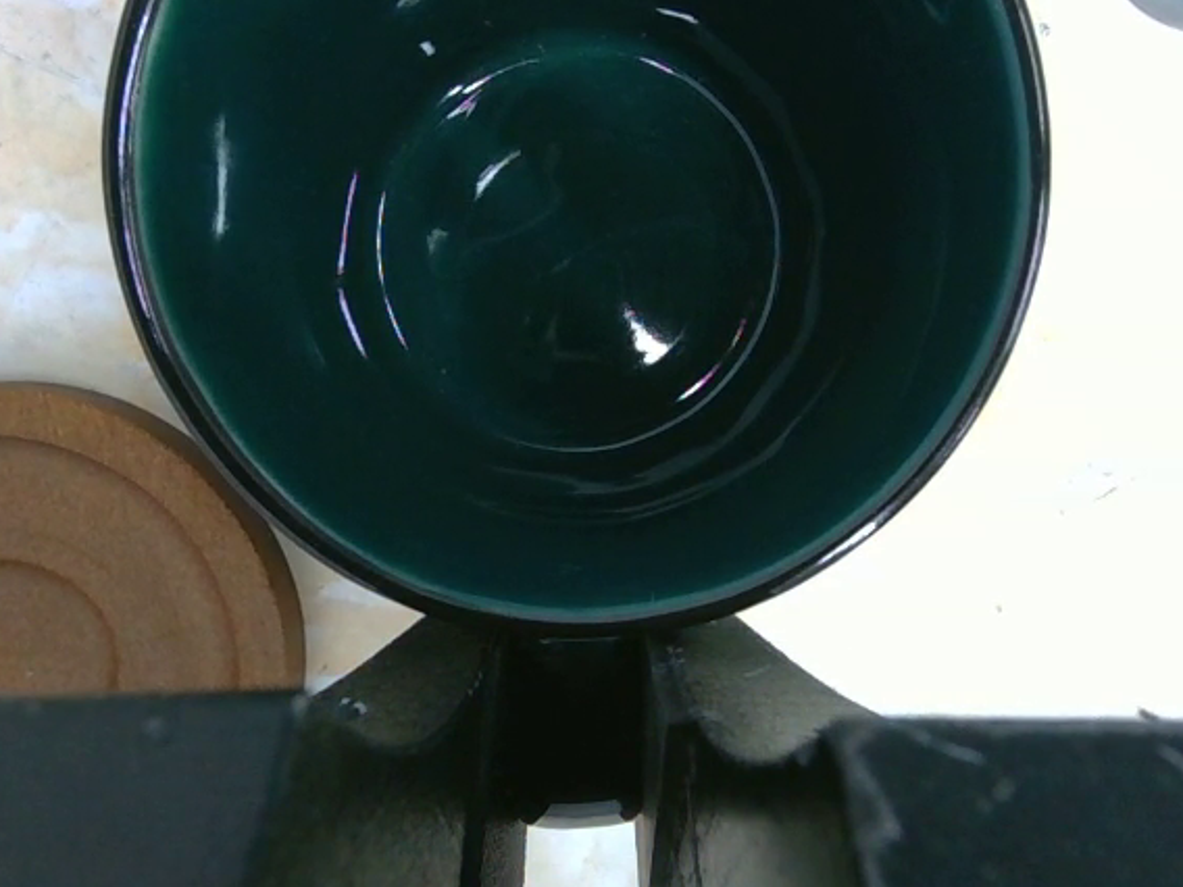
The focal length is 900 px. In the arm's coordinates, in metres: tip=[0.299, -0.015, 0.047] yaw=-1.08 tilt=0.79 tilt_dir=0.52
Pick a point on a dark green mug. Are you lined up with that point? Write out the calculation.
Dark green mug: at (577, 190)
Going straight down, the gripper lands at: (583, 541)
Offset right in the picture ≈ -0.002 m
Offset up in the picture ≈ 0.056 m
Picture right, in the arm's axes = (cos(yaw), sin(yaw)) = (cos(-1.08), sin(-1.08)) = (0.471, -0.882)
Picture up, in the arm's axes = (-sin(yaw), cos(yaw)) = (0.882, 0.471)
Move = offset right * picture right + offset up * picture up = -0.002 * (0.471, -0.882) + 0.056 * (0.882, 0.471) = (0.048, 0.028) m
New position = tip + move = (0.299, -0.015) + (0.048, 0.028) = (0.347, 0.013) m
Distance to move = sqrt(0.048^2 + 0.028^2) = 0.056 m
Lined up (within 0.02 m)? 0.056 >= 0.02, so no
